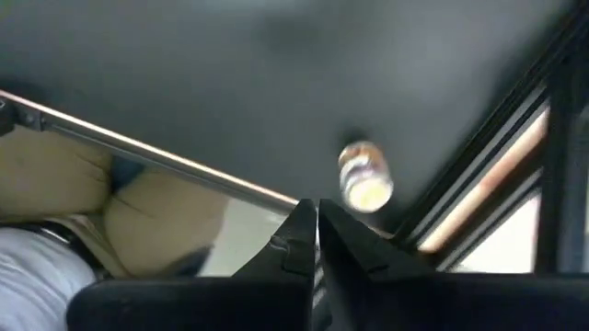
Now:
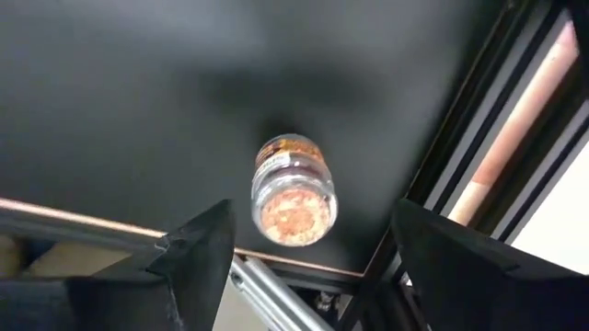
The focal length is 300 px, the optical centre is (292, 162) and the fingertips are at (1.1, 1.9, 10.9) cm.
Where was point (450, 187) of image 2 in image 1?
[464, 184]
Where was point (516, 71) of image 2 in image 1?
[513, 128]
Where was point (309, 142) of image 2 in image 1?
[377, 146]
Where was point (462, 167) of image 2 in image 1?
[474, 174]
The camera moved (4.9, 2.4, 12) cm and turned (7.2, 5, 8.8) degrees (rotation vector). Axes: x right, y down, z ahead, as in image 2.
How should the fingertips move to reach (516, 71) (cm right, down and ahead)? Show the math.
Match in image 1: (513, 128)
Lens distortion: small
With the camera's turn undone = (513, 128) rotated by (-7.2, -5, -8.8) degrees = (468, 137)
Shift in y = 137 - 71 = 66 px
Pixels from centre = 137 - 162 = -25 px
Depth = (focal length · move down - pixels from centre · move ahead) / shift = (300 · 2.4 - (-25) · 12) / 66 = (720 - (-300)) / 66 = 1020 / 66 = 15.5 cm
Right of the camera ≈ 11.8 cm
Down from the camera ≈ -4.8 cm
From the fingertips = (right, down, depth) - fingertips = (11.8, -4.8, 15.5) - (1.1, 1.9, 10.9) = (10.7, -6.7, 4.6) cm
Would closing now pinch that exact spot? no
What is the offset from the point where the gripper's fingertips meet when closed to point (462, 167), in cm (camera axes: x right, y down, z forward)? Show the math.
Match in image 1: (474, 174)
Lens distortion: small
With the camera's turn undone = (474, 174) rotated by (-7.2, -5, -8.8) degrees = (444, 185)
Shift in x = 444 - 462 = -18 px
Pixels from centre = 444 - 292 = 152 px
Depth = (focal length · move right - pixels from centre · move ahead) / shift = (300 · 4.9 - 152 · 12) / (-18) = (1470 - 1824) / (-18) = -354 / (-18) = 19.7 cm
Right of the camera = (x - centre x) · depth / focal length = (462 - 292) · 19.7 / 300 = 11.2 cm
Down from the camera = (y - centre y) · depth / focal length = (167 - 162) · 19.7 / 300 = 0.3 cm
From the fingertips = (right, down, depth) - fingertips = (11.2, 0.3, 19.7) - (1.1, 1.9, 10.9) = (10.1, -1.6, 8.8) cm
Would closing now pinch that exact spot? no
